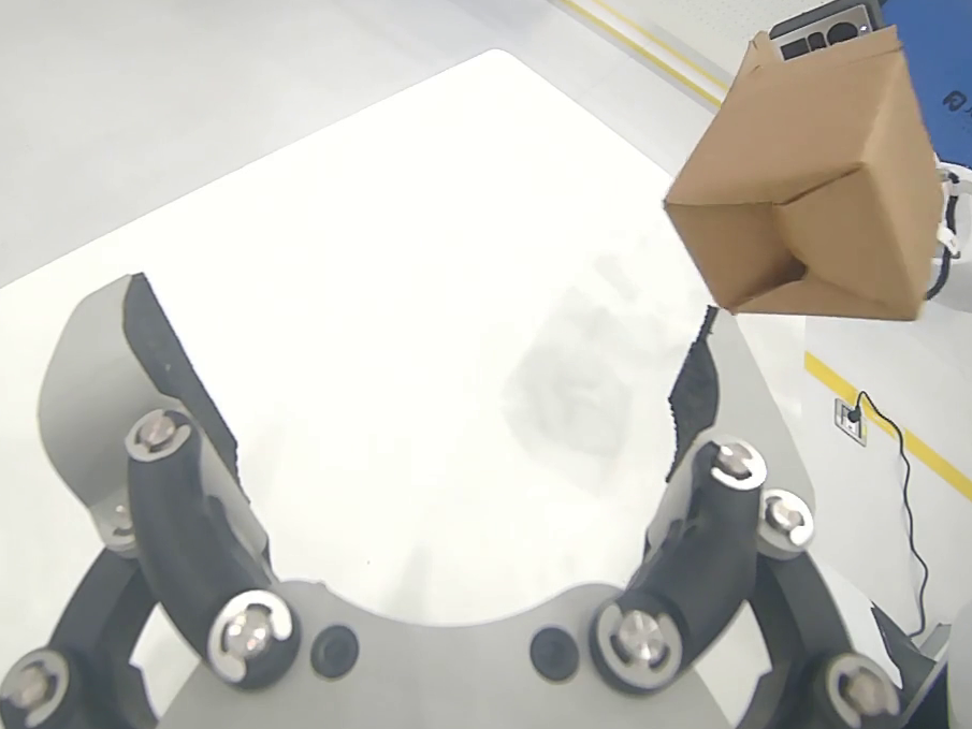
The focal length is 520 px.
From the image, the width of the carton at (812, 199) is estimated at 4.3 inches.
